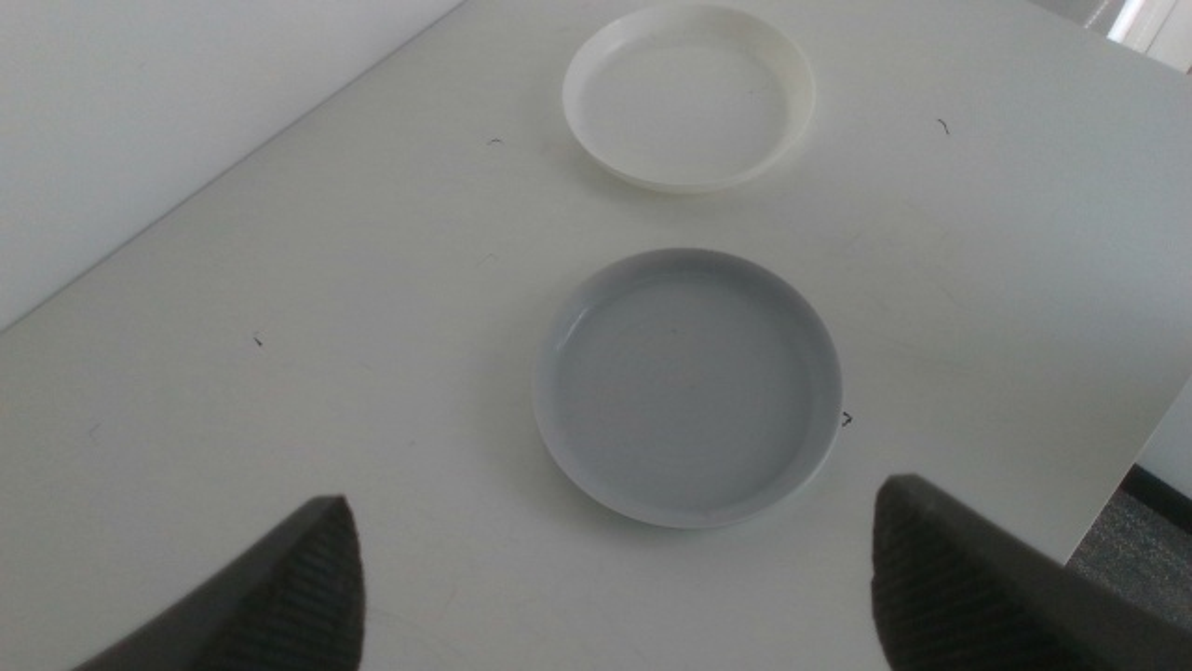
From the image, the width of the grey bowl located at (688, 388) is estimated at 18.2 centimeters.
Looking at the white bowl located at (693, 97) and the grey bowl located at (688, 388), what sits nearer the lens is the grey bowl.
